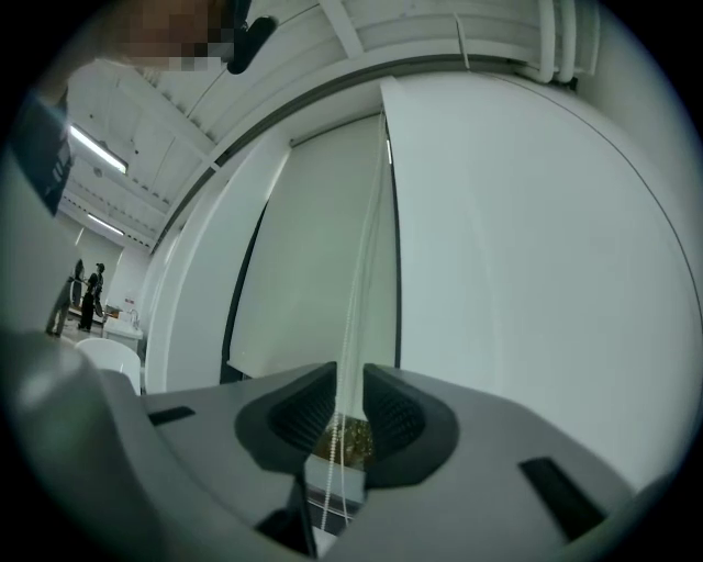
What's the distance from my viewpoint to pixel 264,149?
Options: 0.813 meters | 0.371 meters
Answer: 0.813 meters
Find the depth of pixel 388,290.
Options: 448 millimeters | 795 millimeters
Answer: 448 millimeters
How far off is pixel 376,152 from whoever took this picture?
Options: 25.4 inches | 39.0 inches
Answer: 25.4 inches
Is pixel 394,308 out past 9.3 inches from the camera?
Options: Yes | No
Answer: Yes
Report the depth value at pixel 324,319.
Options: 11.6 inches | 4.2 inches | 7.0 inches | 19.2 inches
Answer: 19.2 inches
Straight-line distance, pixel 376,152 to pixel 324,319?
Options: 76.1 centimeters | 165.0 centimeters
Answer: 76.1 centimeters
